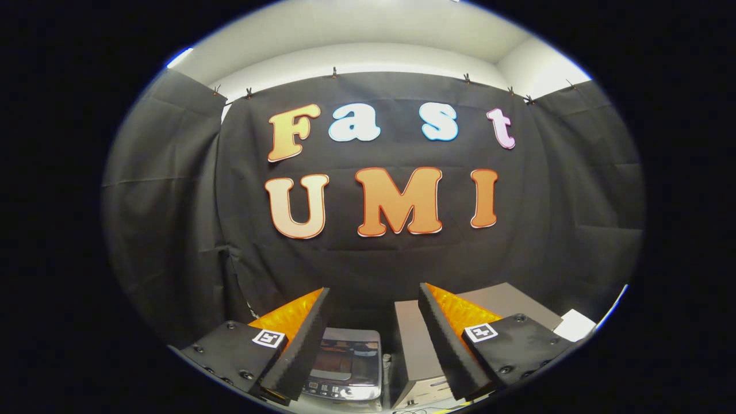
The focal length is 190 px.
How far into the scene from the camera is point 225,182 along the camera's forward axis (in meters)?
0.804

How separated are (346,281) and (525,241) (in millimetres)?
957

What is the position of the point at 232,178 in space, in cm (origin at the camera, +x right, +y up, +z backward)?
(-78.7, 23.1, -82.0)

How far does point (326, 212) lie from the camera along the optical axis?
2.618ft

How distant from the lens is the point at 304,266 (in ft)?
2.691

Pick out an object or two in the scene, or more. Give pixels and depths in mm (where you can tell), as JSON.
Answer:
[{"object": "grey box-like cabinet", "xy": [411, 345], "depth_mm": 302}, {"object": "small grey washing machine", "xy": [345, 365]}]

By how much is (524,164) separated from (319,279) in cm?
125.7

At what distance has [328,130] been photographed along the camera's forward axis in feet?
2.601

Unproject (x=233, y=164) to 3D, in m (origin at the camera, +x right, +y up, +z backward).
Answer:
(-0.792, 0.326, -0.822)

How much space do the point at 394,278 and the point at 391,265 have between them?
2.85 inches

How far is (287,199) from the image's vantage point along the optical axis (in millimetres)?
812

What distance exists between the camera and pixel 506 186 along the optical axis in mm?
751

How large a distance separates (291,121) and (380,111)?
0.458 meters

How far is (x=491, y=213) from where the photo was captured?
761mm

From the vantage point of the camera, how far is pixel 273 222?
0.823m
